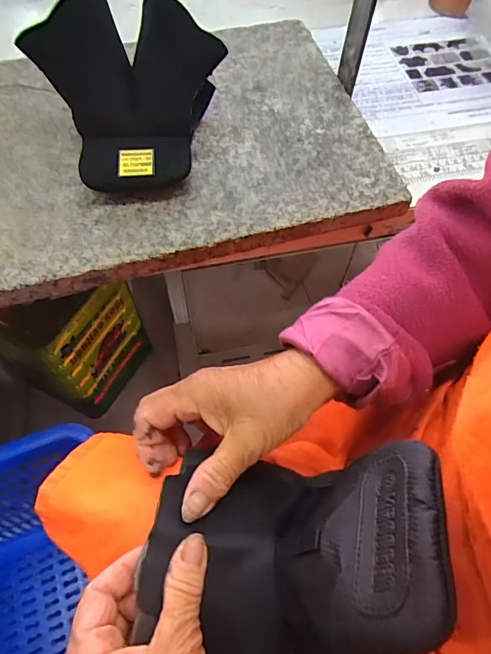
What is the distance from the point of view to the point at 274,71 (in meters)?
0.468

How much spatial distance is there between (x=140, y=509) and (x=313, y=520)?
10.9 cm

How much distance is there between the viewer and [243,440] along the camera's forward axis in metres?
0.260

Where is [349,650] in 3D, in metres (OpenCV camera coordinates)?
(0.045, 0.141, 0.198)

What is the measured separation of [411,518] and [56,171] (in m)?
0.388

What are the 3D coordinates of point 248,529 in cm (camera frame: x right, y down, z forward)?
(0.2, 12.3, 27.4)

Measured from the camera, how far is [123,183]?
1.211ft

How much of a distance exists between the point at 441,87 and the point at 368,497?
491 millimetres

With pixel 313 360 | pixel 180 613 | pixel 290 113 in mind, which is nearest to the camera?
pixel 180 613

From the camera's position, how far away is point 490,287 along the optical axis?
281mm

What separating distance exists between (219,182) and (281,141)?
7.9cm

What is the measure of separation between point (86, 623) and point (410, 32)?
2.256ft

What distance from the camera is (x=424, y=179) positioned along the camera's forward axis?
44.0 cm

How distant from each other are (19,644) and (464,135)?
0.839 meters

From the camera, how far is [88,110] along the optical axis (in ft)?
1.253

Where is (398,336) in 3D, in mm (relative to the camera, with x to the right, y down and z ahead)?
(92, 6, 268)

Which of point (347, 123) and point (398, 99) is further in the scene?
point (398, 99)

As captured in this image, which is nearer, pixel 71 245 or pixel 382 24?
pixel 71 245

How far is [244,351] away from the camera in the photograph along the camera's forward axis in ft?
3.447

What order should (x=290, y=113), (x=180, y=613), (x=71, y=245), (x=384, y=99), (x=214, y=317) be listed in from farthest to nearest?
(x=214, y=317)
(x=384, y=99)
(x=290, y=113)
(x=71, y=245)
(x=180, y=613)

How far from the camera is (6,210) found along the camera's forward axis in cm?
37.6

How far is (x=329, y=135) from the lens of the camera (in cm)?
42.1

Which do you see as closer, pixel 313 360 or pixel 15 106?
pixel 313 360
